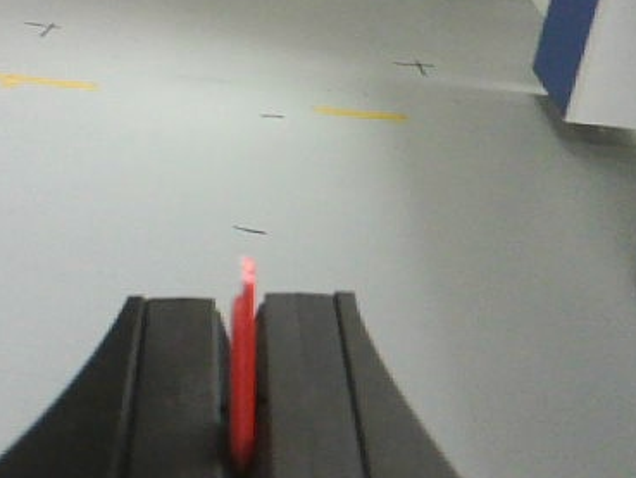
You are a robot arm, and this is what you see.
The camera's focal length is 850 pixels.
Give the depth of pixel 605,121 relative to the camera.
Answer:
~244.0 centimeters.
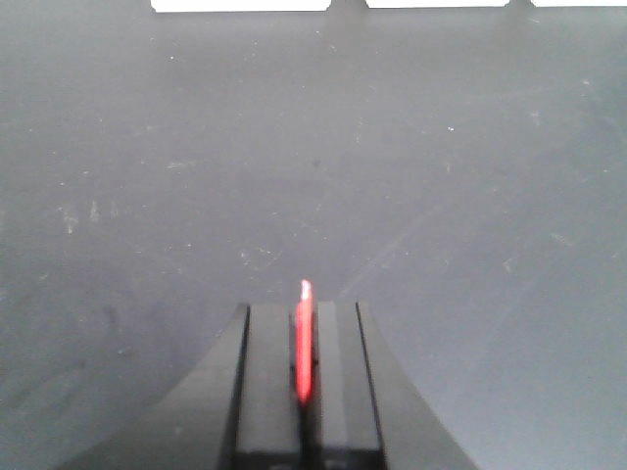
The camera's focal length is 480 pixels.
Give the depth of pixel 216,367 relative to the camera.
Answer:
~8.6 centimeters.
